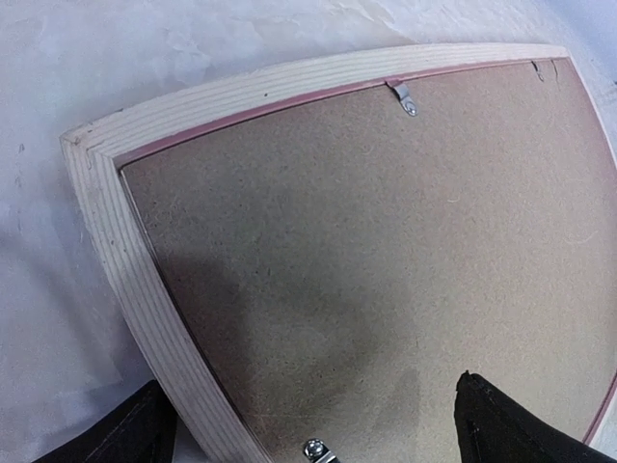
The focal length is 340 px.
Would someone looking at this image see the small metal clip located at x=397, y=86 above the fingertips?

yes

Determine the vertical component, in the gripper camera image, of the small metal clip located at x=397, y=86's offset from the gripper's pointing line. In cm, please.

up: 8.4 centimetres

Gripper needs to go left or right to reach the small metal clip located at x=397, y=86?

right

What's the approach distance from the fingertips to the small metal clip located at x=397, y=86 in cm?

10.1 centimetres

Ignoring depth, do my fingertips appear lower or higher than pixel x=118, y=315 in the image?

lower

